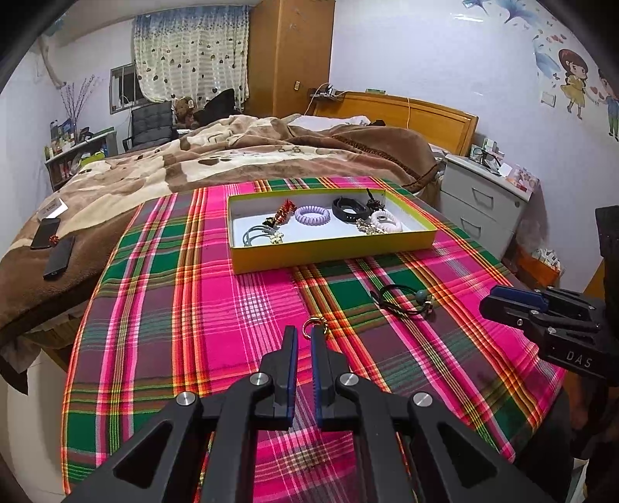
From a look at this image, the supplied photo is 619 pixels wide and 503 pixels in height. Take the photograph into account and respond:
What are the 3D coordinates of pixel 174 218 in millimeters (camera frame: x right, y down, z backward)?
(-220, -87, -345)

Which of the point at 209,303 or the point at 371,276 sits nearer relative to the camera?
the point at 209,303

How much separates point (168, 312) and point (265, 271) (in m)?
0.113

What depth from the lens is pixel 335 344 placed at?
19.3 cm

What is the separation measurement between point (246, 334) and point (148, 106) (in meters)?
2.651

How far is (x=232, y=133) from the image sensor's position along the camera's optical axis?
3.841ft

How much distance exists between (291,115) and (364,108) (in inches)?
26.92

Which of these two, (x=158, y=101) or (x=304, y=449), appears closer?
(x=304, y=449)

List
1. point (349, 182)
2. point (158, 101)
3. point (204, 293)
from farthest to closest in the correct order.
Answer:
point (158, 101) > point (349, 182) > point (204, 293)

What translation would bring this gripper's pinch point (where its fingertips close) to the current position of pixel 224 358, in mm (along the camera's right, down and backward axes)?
(-65, 36, -42)

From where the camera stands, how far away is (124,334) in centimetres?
17.1

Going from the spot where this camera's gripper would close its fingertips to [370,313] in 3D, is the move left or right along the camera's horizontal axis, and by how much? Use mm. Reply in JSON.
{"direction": "right", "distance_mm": 62}

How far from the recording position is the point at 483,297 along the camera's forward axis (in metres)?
0.247

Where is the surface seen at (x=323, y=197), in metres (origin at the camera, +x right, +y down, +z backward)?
(0.028, -0.122, -0.384)

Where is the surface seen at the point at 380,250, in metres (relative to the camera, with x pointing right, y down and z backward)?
(0.092, -0.025, -0.289)

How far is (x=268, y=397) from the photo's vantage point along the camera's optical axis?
71mm

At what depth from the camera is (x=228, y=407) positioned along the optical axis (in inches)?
2.37

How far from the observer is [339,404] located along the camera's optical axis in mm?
69

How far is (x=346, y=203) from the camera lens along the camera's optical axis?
396 mm

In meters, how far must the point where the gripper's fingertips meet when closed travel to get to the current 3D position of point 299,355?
0.059

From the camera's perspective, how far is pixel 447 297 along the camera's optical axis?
244 millimetres

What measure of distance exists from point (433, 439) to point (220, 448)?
2.14 inches

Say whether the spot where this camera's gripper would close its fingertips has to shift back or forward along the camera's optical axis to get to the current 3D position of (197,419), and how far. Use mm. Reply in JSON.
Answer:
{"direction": "back", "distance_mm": 75}

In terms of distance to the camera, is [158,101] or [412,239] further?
[158,101]

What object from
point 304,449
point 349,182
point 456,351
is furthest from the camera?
point 349,182

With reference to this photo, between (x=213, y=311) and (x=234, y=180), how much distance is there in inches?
21.64

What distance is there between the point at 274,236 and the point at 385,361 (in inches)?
7.66
